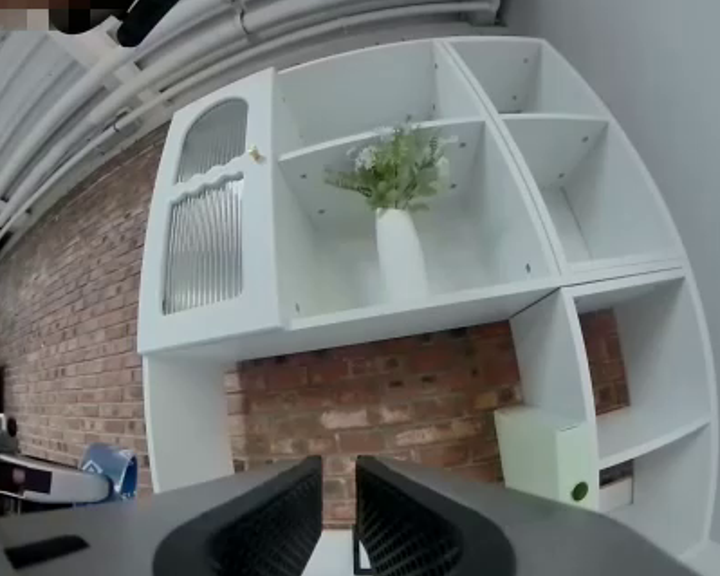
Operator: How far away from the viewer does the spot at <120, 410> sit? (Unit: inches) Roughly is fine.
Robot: 28
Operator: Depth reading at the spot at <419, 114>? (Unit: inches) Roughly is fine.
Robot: 30
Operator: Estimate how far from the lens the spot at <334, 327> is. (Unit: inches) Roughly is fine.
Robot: 16
